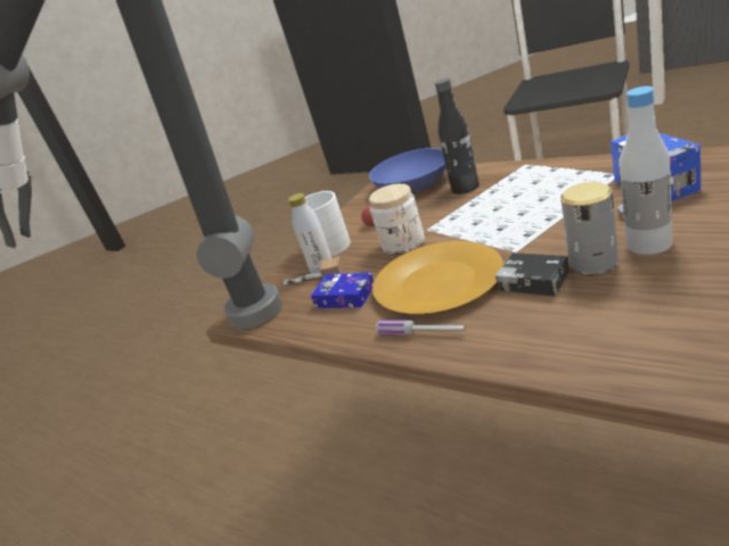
depth gap the jar @ (396, 218) vs the bottle @ (645, 179) (millimeters): 223
measured depth of the spot at pixel (367, 537) (millimeters): 1400
the box @ (533, 273) range from camera (millimeters): 851
the screwdriver @ (409, 328) observed depth (millimeters): 839
the spot at pixel (296, 274) distance from viewpoint (millimeters): 1122
estimated depth of the spot at pixel (358, 265) (millimeters): 1082
